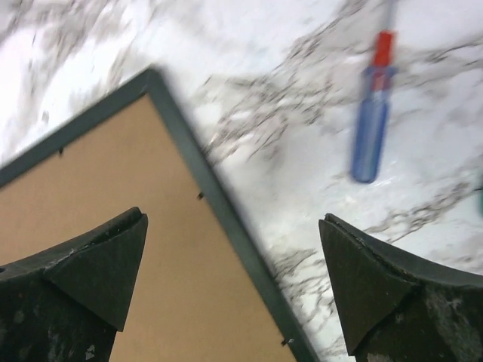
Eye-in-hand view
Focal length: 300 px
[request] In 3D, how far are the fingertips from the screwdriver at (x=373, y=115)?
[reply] Roughly 13.1 centimetres
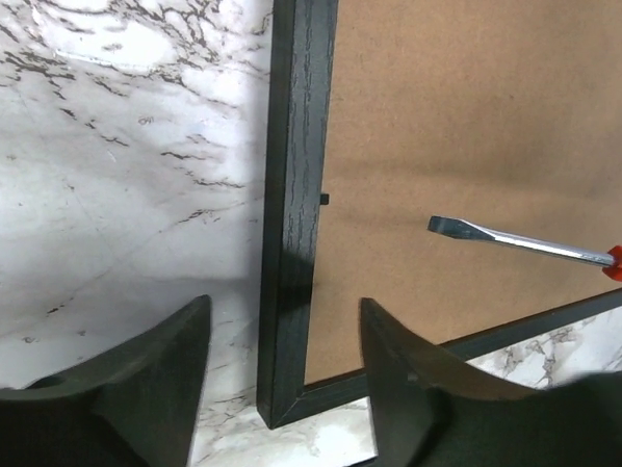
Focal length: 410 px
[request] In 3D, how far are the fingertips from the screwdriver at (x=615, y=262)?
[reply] Roughly 11.0 centimetres
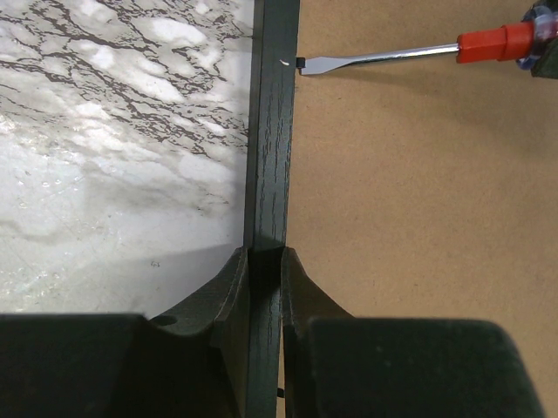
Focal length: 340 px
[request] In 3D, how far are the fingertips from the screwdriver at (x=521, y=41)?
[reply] Roughly 12.4 centimetres
